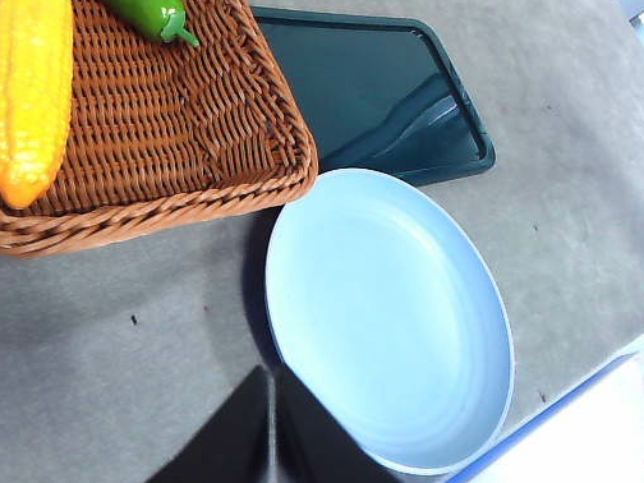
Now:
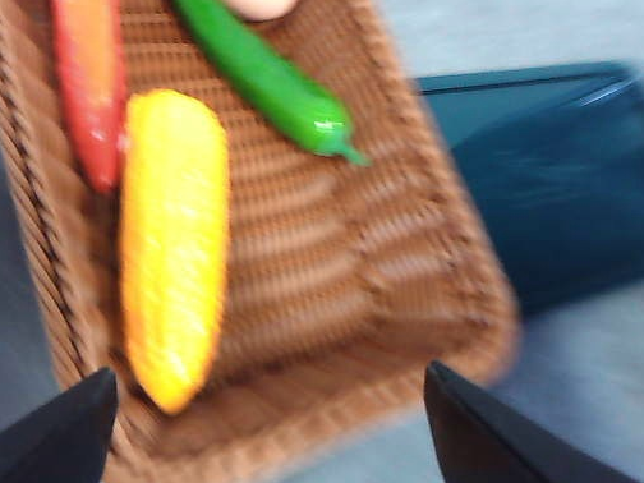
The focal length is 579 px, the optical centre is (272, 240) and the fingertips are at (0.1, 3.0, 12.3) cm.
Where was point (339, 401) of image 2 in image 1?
[178, 201]
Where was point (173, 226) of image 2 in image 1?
[21, 51]
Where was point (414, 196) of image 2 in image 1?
[245, 72]
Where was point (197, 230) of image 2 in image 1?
[43, 58]
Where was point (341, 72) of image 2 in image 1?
out of view
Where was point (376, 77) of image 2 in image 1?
out of view
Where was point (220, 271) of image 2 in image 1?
[65, 96]
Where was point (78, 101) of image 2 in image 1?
out of view
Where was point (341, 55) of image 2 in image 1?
out of view
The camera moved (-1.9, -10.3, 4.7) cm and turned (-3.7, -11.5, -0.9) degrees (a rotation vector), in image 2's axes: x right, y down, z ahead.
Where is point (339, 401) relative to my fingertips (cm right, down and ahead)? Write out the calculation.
Same point in image 1: (178, 201)
Lens distortion: small
Without the rotation = (178, 201) rotated by (3.7, 11.5, 0.9) degrees = (296, 163)
Shift in y = 163 - 401 = -238 px
Pixels from centre = 163 - 240 = -77 px
Depth = (focal length × move down - pixels from centre × move ahead) / shift = (579 × (-10.3) - (-77) × 4.7) / (-238) = (-5963.7 - (-361.9)) / (-238) = -5601.8 / (-238) = 23.5 cm
Right of the camera = (x - centre x) × depth / focal length = (339 - 272) × 23.5 / 579 = 2.7 cm
Down from the camera = (y - centre y) × depth / focal length = (401 - 240) × 23.5 / 579 = 6.5 cm
Offset = (right, down, depth) - fingertips = (2.7, 6.5, 23.5) - (0.1, 3.0, 12.3) = (2.6, 3.5, 11.2) cm
Between the fingers? no
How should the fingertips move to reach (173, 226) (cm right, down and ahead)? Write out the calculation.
Same point in image 1: (21, 51)
Lens distortion: small
Without the rotation = (21, 51) rotated by (3.7, 11.5, 0.9) degrees = (149, 19)
Shift in y = 19 - 226 = -207 px
Pixels from centre = 19 - 240 = -221 px
Depth = (focal length × move down - pixels from centre × move ahead) / shift = (579 × (-10.3) - (-221) × 4.7) / (-207) = (-5963.7 - (-1038.7)) / (-207) = -4925 / (-207) = 23.8 cm
Right of the camera = (x - centre x) × depth / focal length = (173 - 272) × 23.8 / 579 = -4.1 cm
Down from the camera = (y - centre y) × depth / focal length = (226 - 240) × 23.8 / 579 = -0.6 cm
Offset = (right, down, depth) - fingertips = (-4.1, -0.6, 23.8) - (0.1, 3.0, 12.3) = (-4.2, -3.6, 11.5) cm
Between the fingers? no
